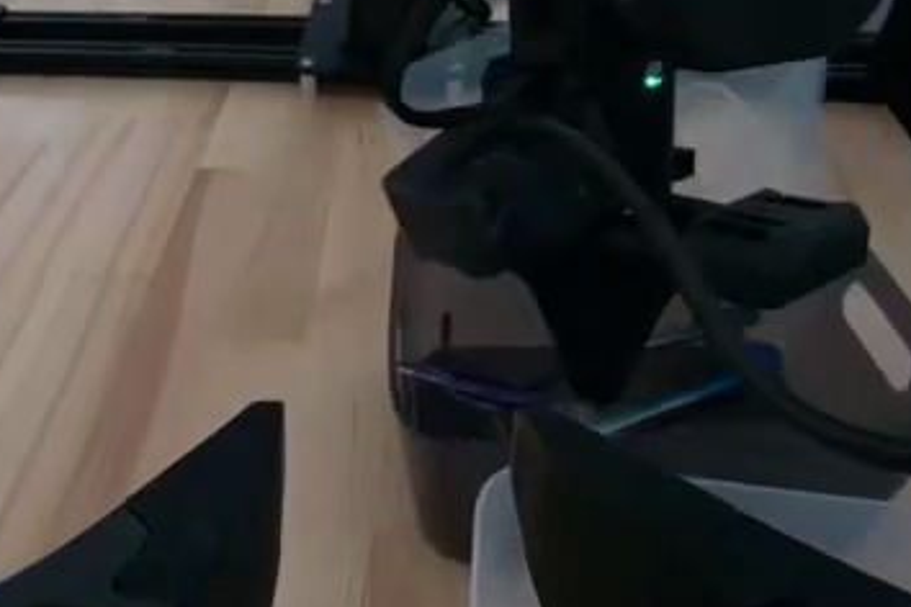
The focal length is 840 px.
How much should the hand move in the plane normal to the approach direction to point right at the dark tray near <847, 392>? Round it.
right 8 inches, down 4 inches
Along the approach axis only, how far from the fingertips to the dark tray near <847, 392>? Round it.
9 inches
